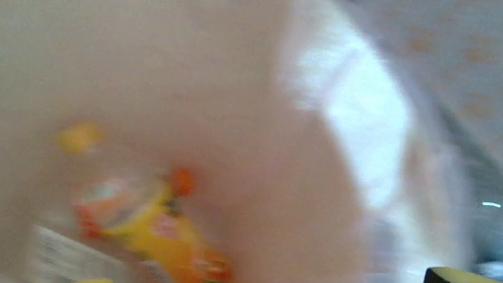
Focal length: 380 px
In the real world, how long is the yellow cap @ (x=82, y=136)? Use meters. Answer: 0.032 m
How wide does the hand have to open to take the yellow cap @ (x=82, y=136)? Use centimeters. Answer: 2.2 cm
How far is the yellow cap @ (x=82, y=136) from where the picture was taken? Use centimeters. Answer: 29.3 cm
